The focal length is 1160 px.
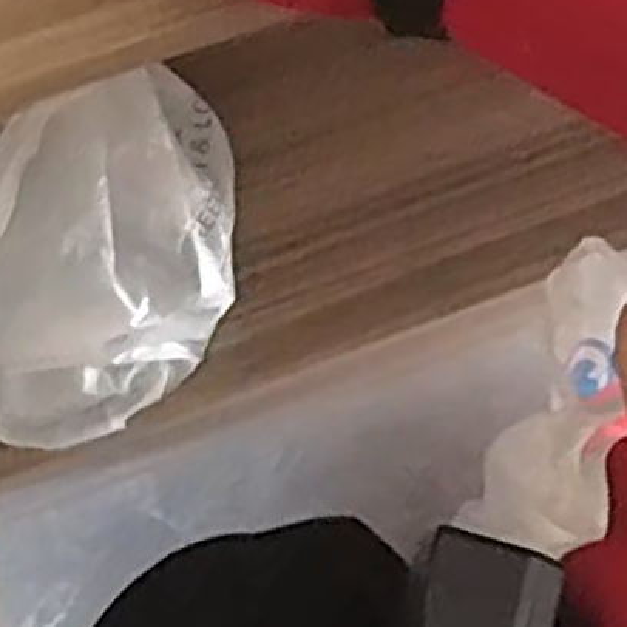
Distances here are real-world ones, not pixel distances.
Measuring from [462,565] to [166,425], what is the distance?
507 mm

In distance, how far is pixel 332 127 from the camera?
82.5 cm

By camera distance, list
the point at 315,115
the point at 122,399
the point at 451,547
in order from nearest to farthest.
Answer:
the point at 451,547
the point at 122,399
the point at 315,115

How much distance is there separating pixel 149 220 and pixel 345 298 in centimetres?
16.8

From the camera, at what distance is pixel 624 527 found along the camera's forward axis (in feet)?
1.010

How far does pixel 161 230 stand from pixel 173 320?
59 mm

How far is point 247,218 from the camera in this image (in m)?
0.804

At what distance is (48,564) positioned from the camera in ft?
2.642

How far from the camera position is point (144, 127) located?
2.253ft

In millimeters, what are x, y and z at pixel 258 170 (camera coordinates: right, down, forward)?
(-38, -101, 814)

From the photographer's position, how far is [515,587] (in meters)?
0.288

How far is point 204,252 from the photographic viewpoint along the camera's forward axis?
72.0cm

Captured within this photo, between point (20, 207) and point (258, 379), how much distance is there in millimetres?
225

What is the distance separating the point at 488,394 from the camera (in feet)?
2.892

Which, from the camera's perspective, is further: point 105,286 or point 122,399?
point 122,399

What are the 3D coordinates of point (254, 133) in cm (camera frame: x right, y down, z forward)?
(-4.2, -12.8, 81.7)

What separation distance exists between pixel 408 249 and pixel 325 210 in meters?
0.063

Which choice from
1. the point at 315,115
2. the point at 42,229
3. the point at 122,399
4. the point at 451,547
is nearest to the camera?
the point at 451,547

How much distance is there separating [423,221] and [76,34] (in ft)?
1.455

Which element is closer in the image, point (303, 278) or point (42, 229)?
point (42, 229)

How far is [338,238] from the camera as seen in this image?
81.0 cm

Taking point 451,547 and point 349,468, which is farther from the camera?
point 349,468

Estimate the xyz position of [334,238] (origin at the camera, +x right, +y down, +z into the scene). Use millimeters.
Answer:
(14, -52, 810)
